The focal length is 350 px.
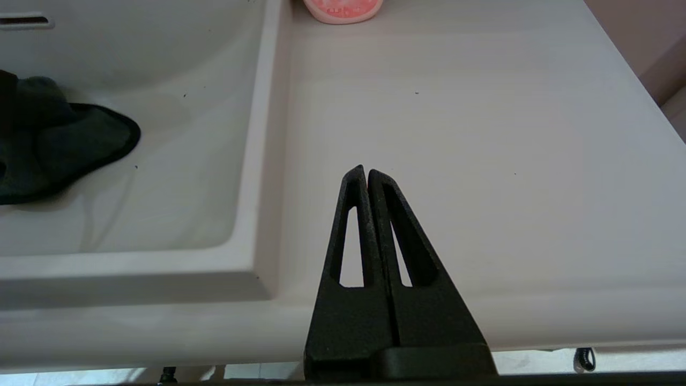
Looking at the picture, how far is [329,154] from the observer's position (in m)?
0.322

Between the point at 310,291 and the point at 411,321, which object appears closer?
the point at 411,321

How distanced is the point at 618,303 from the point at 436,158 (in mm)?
172

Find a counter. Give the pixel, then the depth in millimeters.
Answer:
(482,134), 324 millimeters

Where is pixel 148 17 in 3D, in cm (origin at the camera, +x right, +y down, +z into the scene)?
(-22.3, -20.2, 38.6)

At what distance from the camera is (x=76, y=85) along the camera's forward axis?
17.24 inches

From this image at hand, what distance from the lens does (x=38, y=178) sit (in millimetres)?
351

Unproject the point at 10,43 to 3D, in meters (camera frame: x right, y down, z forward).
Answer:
(-0.397, -0.180, 0.405)

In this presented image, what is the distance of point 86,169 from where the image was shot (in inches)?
14.96

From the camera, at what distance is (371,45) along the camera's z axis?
1.293ft

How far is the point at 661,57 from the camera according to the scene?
2.043ft

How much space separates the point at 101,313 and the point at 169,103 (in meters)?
0.262

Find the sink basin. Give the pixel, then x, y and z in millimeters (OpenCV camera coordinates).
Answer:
[160, 80], at (-234, -145, 432)

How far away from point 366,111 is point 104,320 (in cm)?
28.5

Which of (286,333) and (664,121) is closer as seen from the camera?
(286,333)

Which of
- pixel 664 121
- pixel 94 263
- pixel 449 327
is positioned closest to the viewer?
pixel 449 327

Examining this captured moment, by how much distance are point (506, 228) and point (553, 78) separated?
0.192 meters

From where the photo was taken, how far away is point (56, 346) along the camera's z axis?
0.824ft

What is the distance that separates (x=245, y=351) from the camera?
0.795 ft
